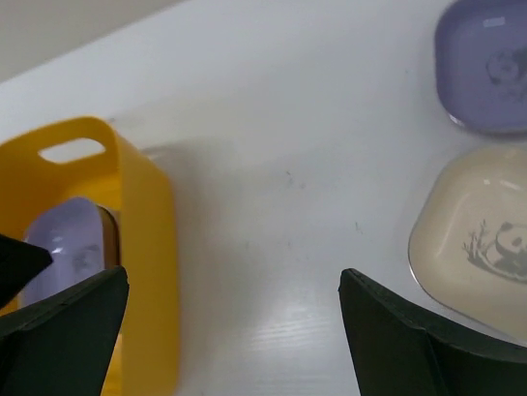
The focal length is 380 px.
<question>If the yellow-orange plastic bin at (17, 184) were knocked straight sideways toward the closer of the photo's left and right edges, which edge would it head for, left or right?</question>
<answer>left</answer>
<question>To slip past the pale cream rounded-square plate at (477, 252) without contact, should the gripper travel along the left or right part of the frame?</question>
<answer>left</answer>
